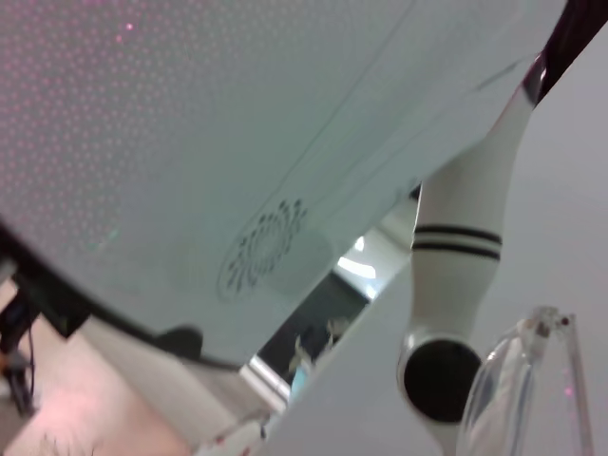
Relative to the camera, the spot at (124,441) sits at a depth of 318cm.
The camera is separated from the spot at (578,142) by 81cm.
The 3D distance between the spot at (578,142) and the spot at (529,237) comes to 16cm.
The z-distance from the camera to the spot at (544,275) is 76cm.
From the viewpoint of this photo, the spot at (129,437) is 326cm away.
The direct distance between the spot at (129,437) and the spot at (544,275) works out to 303cm.
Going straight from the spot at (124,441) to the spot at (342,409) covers 278cm.
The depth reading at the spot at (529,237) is 78cm.
